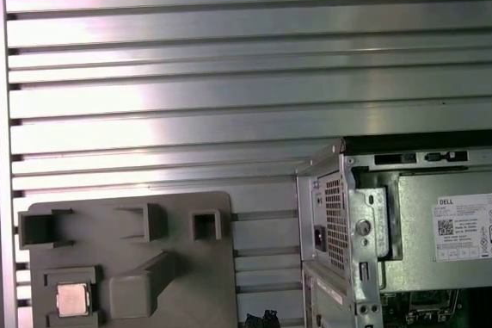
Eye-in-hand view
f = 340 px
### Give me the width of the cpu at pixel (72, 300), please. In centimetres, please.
3.4 cm

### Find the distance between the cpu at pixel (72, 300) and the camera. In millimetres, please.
350 mm

